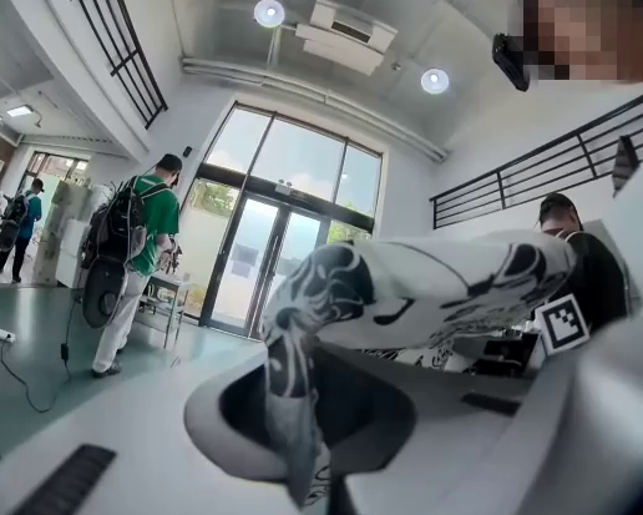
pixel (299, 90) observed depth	2.87 metres
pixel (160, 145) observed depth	2.23 metres
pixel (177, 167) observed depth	1.08 metres
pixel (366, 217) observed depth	3.65 metres
